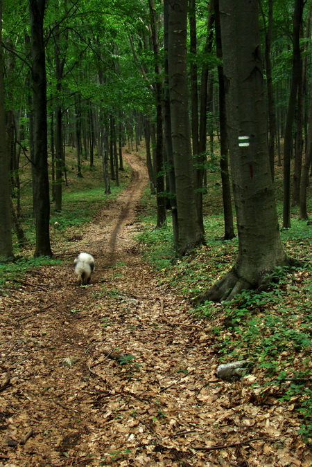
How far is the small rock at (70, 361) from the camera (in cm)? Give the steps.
Edge pixels: (62, 360), (77, 361)
Actual span ≈ 21.9 cm
Span in the image = √((77 − 62)² + (361 − 360)²) = 15 px
Focal length ≈ 320 px
Depth = focal length × actual span ÷ span in the image = 320 × 21.9 ÷ 15 = 467.2 cm
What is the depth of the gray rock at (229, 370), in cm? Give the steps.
Edge pixels: (215, 374), (247, 368)
Actual span ≈ 39.3 cm
Span in the image = √((247 − 215)² + (374 − 368)²) = 33 px
Depth = focal length × actual span ÷ span in the image = 320 × 39.3 ÷ 33 = 381.1 cm
